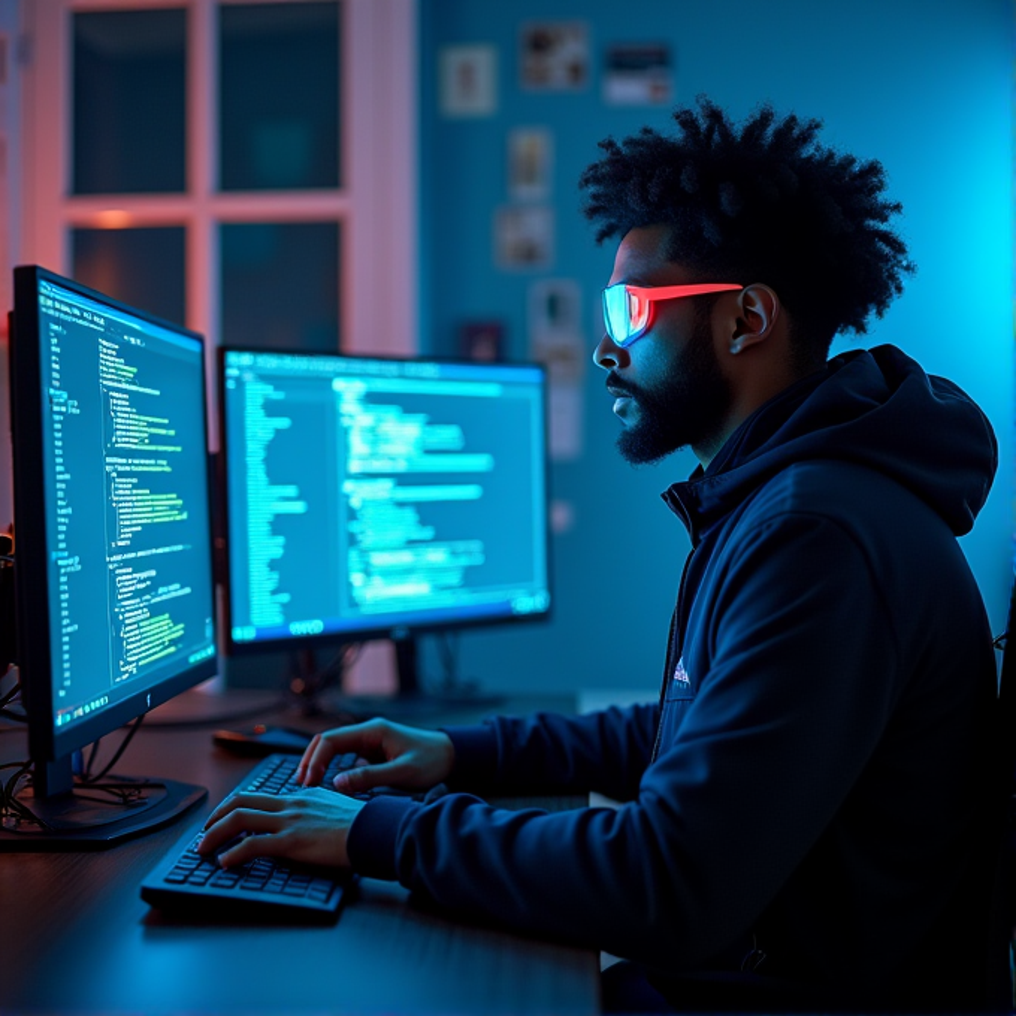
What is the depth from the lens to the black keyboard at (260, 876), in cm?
80.3
